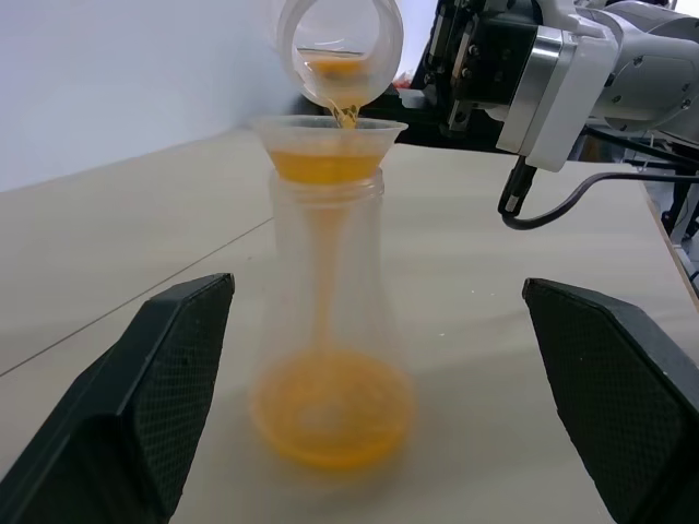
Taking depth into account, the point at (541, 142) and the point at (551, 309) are 112 millimeters apart.
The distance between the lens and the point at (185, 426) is 71 millimeters.
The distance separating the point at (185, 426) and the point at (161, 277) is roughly 333 millimeters.
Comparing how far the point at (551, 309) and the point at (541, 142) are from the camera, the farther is the point at (541, 142).
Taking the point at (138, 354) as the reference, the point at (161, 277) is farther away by 310 millimeters.
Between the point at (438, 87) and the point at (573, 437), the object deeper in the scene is the point at (438, 87).
